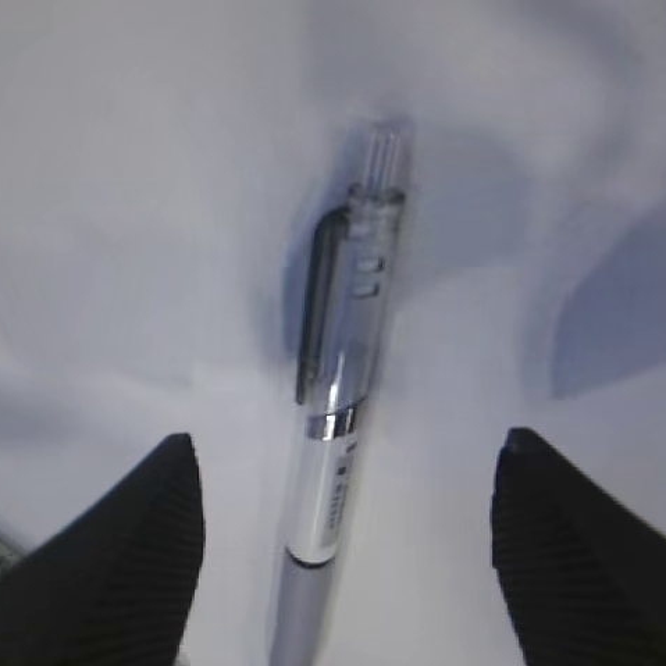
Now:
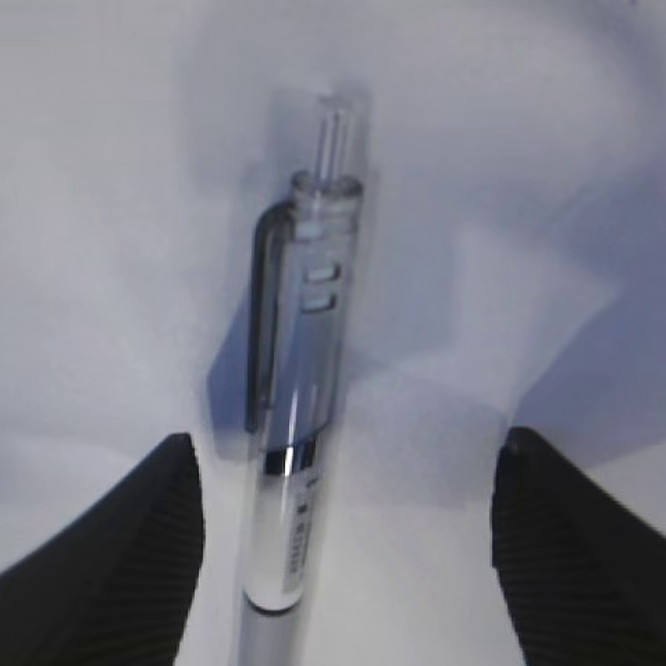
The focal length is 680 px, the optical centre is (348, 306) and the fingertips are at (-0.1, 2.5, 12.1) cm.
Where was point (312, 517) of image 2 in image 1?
[349, 479]
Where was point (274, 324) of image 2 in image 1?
[325, 309]
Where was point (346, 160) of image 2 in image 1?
[393, 174]
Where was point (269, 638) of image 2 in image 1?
[305, 590]
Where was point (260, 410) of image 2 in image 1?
[308, 386]
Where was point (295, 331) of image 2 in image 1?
[343, 313]
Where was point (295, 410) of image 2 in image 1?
[339, 381]
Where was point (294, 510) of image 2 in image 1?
[333, 472]
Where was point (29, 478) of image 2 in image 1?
[95, 435]
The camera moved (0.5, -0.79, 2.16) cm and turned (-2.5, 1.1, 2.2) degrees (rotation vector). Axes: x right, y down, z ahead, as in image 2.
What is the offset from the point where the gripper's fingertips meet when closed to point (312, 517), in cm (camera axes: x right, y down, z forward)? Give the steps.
Same point in image 1: (349, 479)
Lens distortion: small
Corrected for the turn = (349, 479) rotated by (2.5, -1.1, -2.2) degrees = (342, 448)
Disparity in y = 448 − 517 = -69 px
Pixels from centre = 448 − 306 = 142 px
Depth = (focal length × move down − pixels from centre × move ahead) / disparity = (680 × (-0.79) − 142 × 2.16) / (-69) = (-537.2 − 306.72) / (-69) = -843.92 / (-69) = 12.2 cm
Right of the camera = (x − centre x) × depth / focal length = (312 − 348) × 12.2 / 680 = -0.6 cm
Down from the camera = (y − centre y) × depth / focal length = (517 − 306) × 12.2 / 680 = 3.8 cm
From the fingertips = (right, down, depth) − fingertips = (-0.6, 3.8, 12.2) − (-0.1, 2.5, 12.1) = (-0.5, 1.3, 0.1) cm
Between the fingers? maybe
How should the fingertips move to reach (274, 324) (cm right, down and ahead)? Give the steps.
Same point in image 1: (325, 309)
Lens distortion: small
Corrected for the turn = (325, 309) rotated by (2.5, -1.1, -2.2) degrees = (311, 280)
Disparity in y = 280 − 324 = -44 px
Pixels from centre = 280 − 306 = -26 px
Depth = (focal length × move down − pixels from centre × move ahead) / disparity = (680 × (-0.79) − (-26) × 2.16) / (-44) = (-537.2 − (-56.16)) / (-44) = -481.04 / (-44) = 10.9 cm
Right of the camera = (x − centre x) × depth / focal length = (274 − 348) × 10.9 / 680 = -1.2 cm
Down from the camera = (y − centre y) × depth / focal length = (324 − 306) × 10.9 / 680 = 0.3 cm
From the fingertips = (right, down, depth) − fingertips = (-1.2, 0.3, 10.9) − (-0.1, 2.5, 12.1) = (-1.1, -2.2, -1.2) cm
Between the fingers? no
